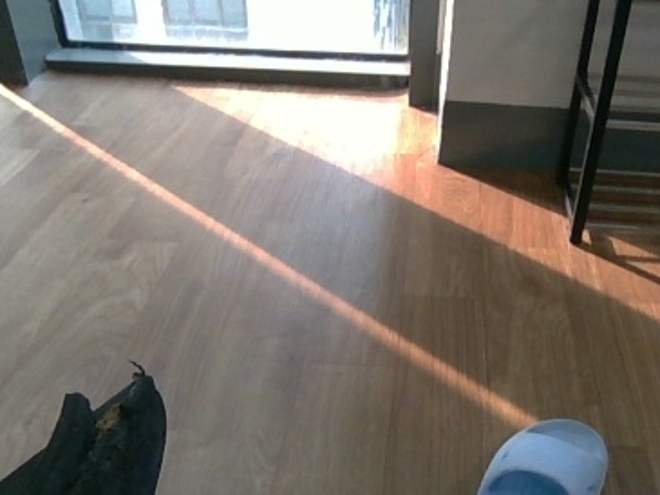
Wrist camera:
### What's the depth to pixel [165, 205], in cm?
The z-distance from the camera to pixel [165, 205] is 114.3 cm.

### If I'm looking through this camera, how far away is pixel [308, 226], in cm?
Looking through the camera, pixel [308, 226] is about 107.3 cm away.

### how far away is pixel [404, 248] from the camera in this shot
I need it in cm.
Pixel [404, 248] has a depth from the camera of 101.0 cm.

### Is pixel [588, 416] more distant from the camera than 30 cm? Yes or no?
Yes.

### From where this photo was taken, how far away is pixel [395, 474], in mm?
The depth of pixel [395, 474] is 692 mm.

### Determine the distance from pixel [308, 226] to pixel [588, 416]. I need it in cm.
In the real scene, pixel [308, 226] and pixel [588, 416] are separated by 49.8 cm, point to point.

